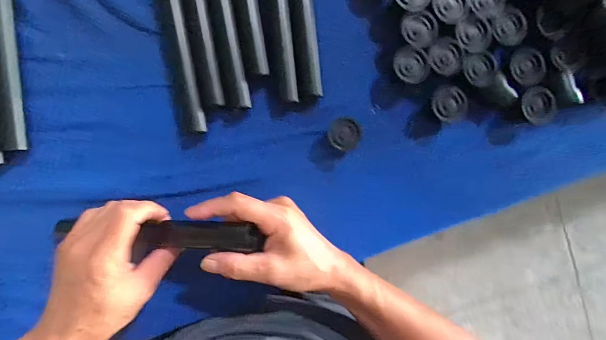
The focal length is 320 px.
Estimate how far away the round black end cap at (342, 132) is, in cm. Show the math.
Edge pixels: (344, 116), (344, 152)
Actual size ~ 3.9 cm
Size in the image = 152 - 116 = 36 px
Distance = focal length * actual size / size in the image = 320 * 3.9 / 36 = 34.7 cm
